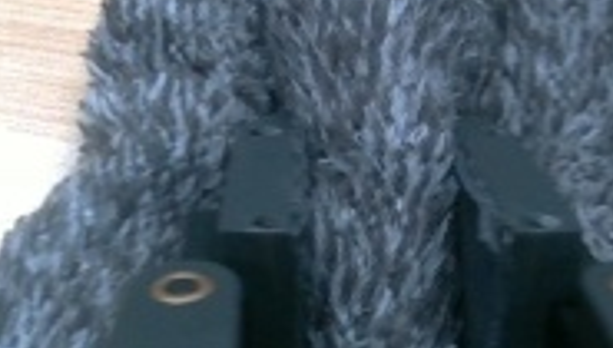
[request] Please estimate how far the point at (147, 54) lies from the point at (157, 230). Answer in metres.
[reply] 0.025 m.
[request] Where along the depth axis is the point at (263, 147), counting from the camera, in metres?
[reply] 0.085 m.
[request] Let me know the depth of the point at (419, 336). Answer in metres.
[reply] 0.077 m.
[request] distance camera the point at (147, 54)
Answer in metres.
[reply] 0.098 m.
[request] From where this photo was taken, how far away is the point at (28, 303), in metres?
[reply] 0.083 m.
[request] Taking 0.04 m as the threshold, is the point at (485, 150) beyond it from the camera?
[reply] Yes.
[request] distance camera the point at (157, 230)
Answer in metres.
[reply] 0.089 m.
